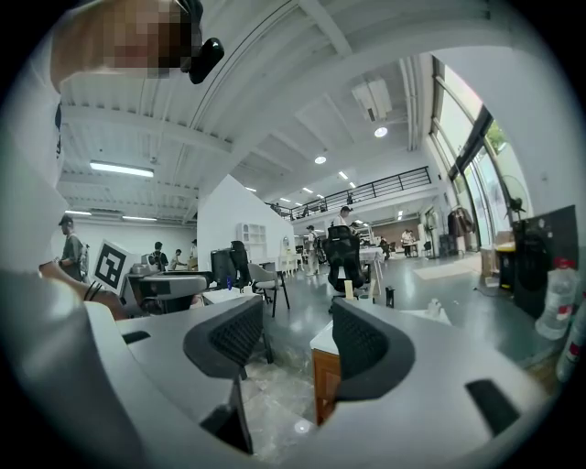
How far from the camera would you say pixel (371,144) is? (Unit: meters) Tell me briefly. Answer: About 5.19m from the camera.
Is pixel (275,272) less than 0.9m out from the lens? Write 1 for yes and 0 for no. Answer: 0
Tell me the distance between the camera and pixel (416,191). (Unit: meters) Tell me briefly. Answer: Somewhere near 4.22m.
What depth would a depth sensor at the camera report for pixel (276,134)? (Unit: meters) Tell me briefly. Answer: Maybe 5.32m.
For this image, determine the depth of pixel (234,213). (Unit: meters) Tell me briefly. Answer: It's about 3.99m away.
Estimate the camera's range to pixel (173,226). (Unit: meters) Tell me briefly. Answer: The camera is 4.30m from pixel (173,226).
